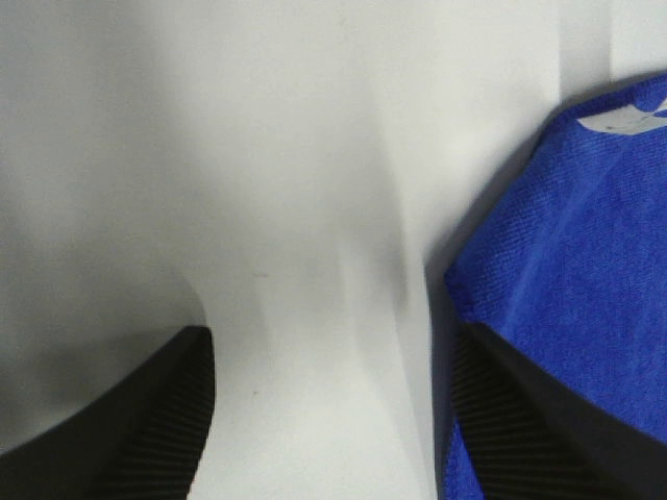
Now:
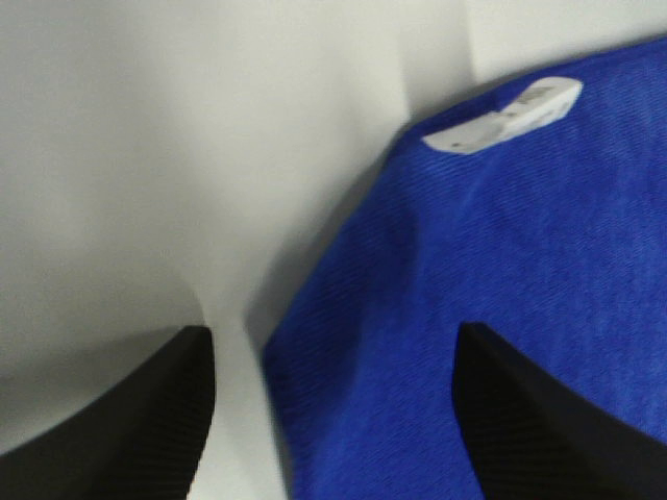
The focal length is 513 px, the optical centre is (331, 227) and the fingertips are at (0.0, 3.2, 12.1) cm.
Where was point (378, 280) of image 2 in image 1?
[539, 235]
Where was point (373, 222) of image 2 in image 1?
[542, 185]
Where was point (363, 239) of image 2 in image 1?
[535, 197]
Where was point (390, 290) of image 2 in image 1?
[544, 245]
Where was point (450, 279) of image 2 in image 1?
[575, 247]
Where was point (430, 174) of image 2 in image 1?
[585, 150]
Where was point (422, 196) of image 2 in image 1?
[578, 168]
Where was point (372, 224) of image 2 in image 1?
[541, 186]
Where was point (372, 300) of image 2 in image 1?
[535, 251]
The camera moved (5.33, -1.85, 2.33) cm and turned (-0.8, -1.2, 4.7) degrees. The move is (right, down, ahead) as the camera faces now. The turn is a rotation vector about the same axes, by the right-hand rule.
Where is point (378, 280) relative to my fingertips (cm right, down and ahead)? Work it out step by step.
In image 1: (539, 235)
Lens distortion: small
With the camera's turn undone = (539, 235) rotated by (0.8, 1.2, -4.7) degrees = (551, 210)
Parallax in x = 551 - 378 = 173 px
Pixels from centre = 551 - 331 = 220 px
Depth = (focal length * move right - pixels from centre * move ahead) / parallax = (513 * 5.33 - 220 * 2.33) / 173 = (2734.29 - 512.6) / 173 = 2221.69 / 173 = 12.8 cm
Right of the camera = (x - centre x) * depth / focal length = (378 - 331) * 12.8 / 513 = 1.2 cm
Down from the camera = (y - centre y) * depth / focal length = (280 - 227) * 12.8 / 513 = 1.3 cm
From the fingertips = (right, down, depth) - fingertips = (1.2, 1.3, 12.8) - (0.0, 3.2, 12.1) = (1.2, -1.9, 0.7) cm
Would the fingertips close on that exact spot? maybe
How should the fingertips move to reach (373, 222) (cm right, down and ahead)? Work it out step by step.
In image 1: (542, 185)
Lens distortion: small
With the camera's turn undone = (542, 185) rotated by (0.8, 1.2, -4.7) degrees = (550, 160)
Parallax in x = 550 - 373 = 177 px
Pixels from centre = 550 - 331 = 219 px
Depth = (focal length * move right - pixels from centre * move ahead) / parallax = (513 * 5.33 - 219 * 2.33) / 177 = (2734.29 - 510.27) / 177 = 2224.02 / 177 = 12.6 cm
Right of the camera = (x - centre x) * depth / focal length = (373 - 331) * 12.6 / 513 = 1.0 cm
Down from the camera = (y - centre y) * depth / focal length = (222 - 227) * 12.6 / 513 = -0.1 cm
From the fingertips = (right, down, depth) - fingertips = (1.0, -0.1, 12.6) - (0.0, 3.2, 12.1) = (1.0, -3.3, 0.5) cm
Would the fingertips close on that exact spot? no
